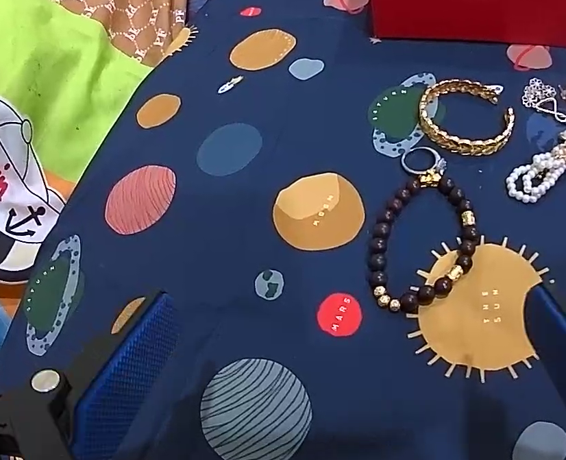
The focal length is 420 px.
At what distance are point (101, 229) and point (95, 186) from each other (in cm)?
3.6

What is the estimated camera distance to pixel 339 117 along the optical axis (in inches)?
9.72

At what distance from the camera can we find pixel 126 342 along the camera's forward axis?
9.6 centimetres

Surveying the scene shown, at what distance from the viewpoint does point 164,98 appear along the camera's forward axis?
0.966ft

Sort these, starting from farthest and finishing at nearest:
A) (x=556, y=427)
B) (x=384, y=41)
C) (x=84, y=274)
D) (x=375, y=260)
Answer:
(x=384, y=41) → (x=84, y=274) → (x=375, y=260) → (x=556, y=427)

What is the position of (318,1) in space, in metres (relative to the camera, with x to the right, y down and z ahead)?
(0.027, -0.202, 0.335)

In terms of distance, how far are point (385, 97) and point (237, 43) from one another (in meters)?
0.142

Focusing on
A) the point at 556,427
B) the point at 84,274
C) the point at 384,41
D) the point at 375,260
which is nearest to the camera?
the point at 556,427

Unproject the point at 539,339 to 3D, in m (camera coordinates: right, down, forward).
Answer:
(0.067, 0.033, 0.097)

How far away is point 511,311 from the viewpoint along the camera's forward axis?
164mm

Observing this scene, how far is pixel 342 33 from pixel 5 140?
28.3 centimetres

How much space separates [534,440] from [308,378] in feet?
0.317

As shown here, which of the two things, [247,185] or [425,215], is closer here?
[425,215]

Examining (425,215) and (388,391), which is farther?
(425,215)

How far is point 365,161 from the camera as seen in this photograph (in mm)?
225

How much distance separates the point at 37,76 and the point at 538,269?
1.248ft

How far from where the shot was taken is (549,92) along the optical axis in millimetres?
223

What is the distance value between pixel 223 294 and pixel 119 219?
8.6 centimetres

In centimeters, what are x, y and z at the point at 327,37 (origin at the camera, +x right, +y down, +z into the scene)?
(3.2, -14.7, 29.8)

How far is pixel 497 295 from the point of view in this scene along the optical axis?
168 millimetres

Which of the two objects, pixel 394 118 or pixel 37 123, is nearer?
pixel 394 118

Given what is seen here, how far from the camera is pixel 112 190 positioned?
252 mm

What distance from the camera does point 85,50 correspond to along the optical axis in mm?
339
